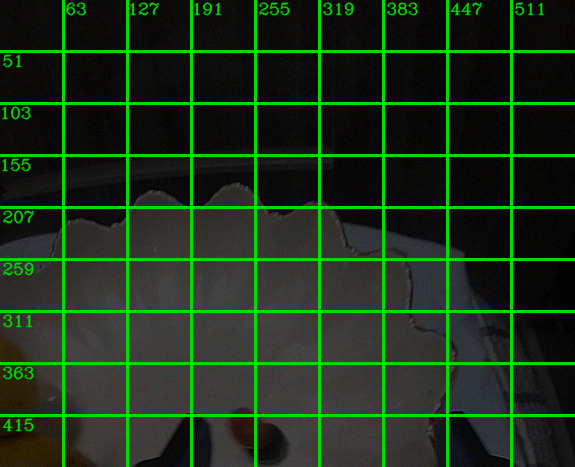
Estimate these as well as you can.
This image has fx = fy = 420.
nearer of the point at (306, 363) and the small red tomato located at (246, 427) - the small red tomato located at (246, 427)
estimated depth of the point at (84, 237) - 0.274 metres
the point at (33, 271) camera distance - 0.253 metres
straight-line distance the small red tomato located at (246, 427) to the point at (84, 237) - 0.177 metres
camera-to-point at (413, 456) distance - 0.147 metres
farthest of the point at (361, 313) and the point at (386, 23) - the point at (386, 23)
